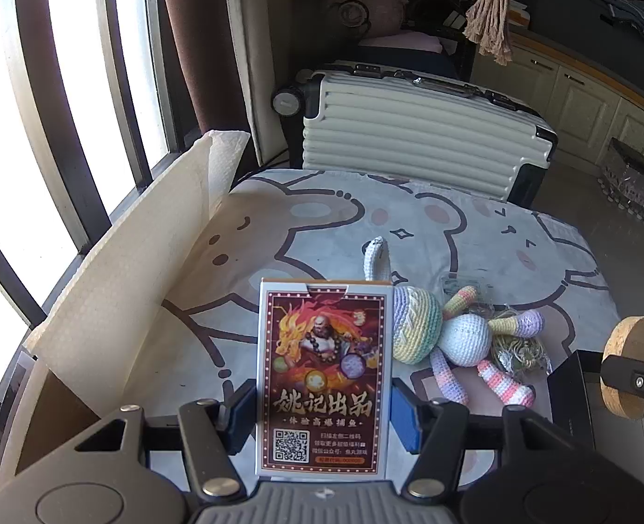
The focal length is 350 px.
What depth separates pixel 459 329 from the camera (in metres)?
0.376

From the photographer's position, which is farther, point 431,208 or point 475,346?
point 431,208

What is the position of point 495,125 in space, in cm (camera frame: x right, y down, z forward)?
(31.5, -26.0, 54.5)

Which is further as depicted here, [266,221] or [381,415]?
[266,221]

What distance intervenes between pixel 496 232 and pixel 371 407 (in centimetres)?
50.4

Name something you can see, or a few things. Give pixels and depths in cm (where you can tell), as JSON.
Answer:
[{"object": "white foam sheet", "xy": [138, 282]}, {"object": "black open box", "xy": [571, 407], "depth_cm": 29.1}, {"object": "bear-print table", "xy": [324, 226], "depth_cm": 55.0}]

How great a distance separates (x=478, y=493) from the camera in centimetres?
5.0

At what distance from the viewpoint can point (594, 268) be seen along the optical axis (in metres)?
0.469

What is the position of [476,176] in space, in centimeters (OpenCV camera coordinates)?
(30.5, -17.8, 62.7)

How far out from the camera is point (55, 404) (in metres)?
0.244

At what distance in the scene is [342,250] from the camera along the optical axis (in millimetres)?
511

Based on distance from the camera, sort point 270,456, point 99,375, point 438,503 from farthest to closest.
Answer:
point 99,375
point 270,456
point 438,503

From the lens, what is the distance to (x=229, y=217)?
1.881 feet

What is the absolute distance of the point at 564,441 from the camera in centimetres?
6.5

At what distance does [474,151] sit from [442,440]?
638mm

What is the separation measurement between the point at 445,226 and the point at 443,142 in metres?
0.178

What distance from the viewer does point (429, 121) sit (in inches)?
22.66

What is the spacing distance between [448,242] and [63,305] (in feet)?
1.672
